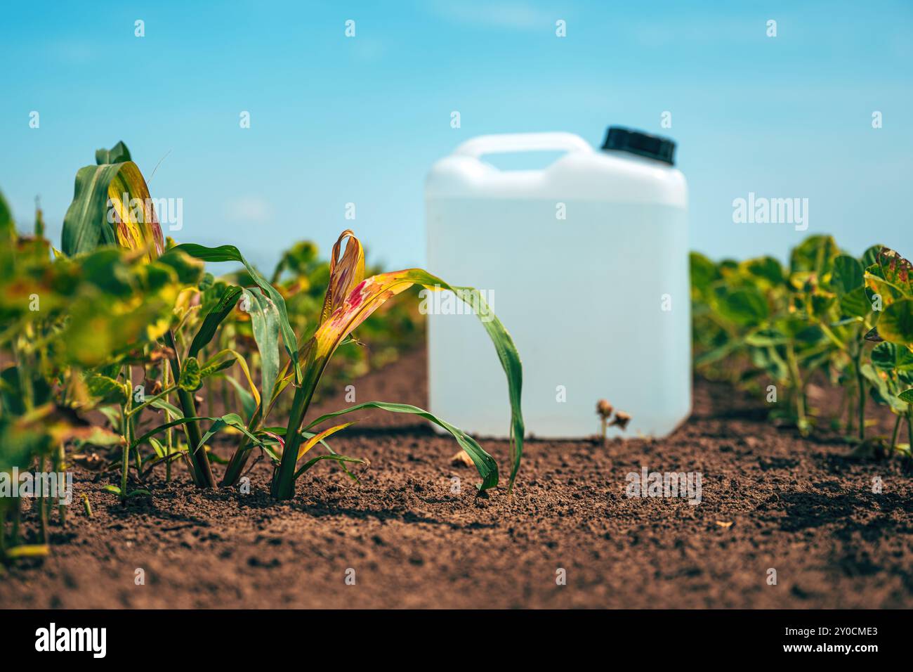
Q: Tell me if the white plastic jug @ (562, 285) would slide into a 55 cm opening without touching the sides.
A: yes
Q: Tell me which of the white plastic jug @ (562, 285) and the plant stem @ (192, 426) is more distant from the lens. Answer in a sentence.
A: Of the two, the white plastic jug @ (562, 285) and the plant stem @ (192, 426), the farther is the white plastic jug.
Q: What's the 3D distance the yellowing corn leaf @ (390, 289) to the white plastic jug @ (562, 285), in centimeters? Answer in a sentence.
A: The distance of the yellowing corn leaf @ (390, 289) from the white plastic jug @ (562, 285) is about 36.6 cm.
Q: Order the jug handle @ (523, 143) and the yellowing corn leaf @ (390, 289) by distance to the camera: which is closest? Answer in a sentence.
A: Weighing the jug handle @ (523, 143) against the yellowing corn leaf @ (390, 289) for camera distance, the nearer is the yellowing corn leaf.
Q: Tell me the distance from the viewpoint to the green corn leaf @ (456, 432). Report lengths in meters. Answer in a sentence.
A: Relative to the camera, the green corn leaf @ (456, 432) sits at a depth of 0.584 m.
